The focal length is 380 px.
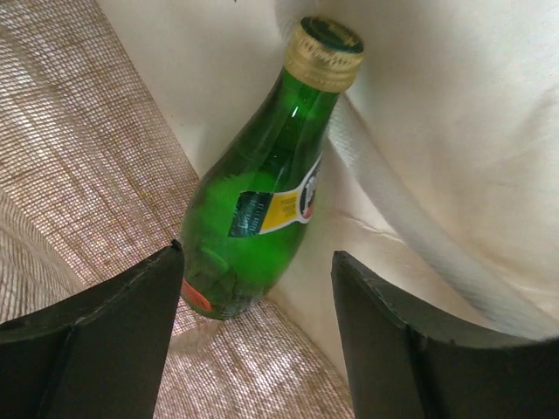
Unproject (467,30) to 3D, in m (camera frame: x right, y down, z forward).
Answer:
(0.069, -0.066, 0.141)

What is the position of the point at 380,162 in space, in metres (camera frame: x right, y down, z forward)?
(0.051, -0.023, 0.192)

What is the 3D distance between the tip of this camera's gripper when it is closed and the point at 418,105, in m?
0.096

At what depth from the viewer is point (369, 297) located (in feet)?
0.313

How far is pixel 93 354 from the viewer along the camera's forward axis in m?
0.076

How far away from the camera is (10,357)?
0.052m

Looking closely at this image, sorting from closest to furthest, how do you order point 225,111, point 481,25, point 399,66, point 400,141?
point 481,25 → point 399,66 → point 400,141 → point 225,111

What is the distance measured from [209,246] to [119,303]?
0.273 ft

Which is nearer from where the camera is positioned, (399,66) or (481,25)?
(481,25)

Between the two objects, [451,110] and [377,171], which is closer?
[451,110]

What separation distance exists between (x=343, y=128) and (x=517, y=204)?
0.293 feet

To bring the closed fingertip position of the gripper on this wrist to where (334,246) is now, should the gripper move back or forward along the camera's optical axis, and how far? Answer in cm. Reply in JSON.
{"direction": "forward", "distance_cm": 9.5}

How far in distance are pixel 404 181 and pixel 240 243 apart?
9.0 cm

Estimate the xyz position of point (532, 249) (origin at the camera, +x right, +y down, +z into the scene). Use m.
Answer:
(0.128, 0.020, 0.193)

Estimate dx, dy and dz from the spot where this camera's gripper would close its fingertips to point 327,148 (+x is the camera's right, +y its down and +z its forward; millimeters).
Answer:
(34, -50, 49)

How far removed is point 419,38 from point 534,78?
44 mm

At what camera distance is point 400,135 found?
17.9cm

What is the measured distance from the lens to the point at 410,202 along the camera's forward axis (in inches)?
7.94

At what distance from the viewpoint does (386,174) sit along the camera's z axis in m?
0.196

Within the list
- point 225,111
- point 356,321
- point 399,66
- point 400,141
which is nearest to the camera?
point 356,321

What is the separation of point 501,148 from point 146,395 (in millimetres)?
167

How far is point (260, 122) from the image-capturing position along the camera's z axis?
0.504 ft

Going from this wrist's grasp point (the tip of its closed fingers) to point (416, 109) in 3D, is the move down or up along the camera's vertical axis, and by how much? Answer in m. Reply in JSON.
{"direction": "up", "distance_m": 0.063}

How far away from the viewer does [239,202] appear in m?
0.162

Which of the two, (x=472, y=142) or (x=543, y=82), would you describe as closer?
(x=543, y=82)

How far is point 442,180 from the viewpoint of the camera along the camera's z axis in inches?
7.35

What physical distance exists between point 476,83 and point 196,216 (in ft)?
0.425
